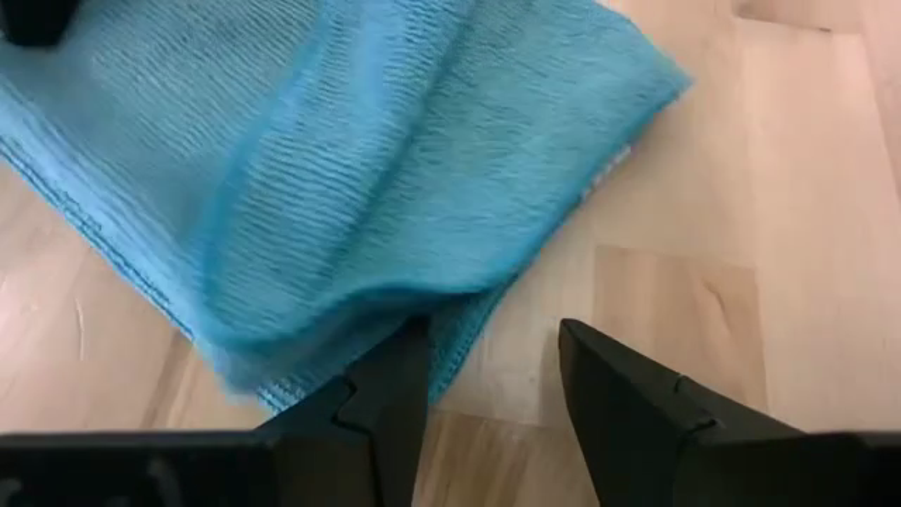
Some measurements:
1. Is the tool tip left of the blue towel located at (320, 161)? (yes/no)
no
2. wrist cam says up or down from the tool axis for the blue towel?
up
3. Along the gripper's axis, how far is the blue towel ahead of the jaws (mm)? Number only.
15
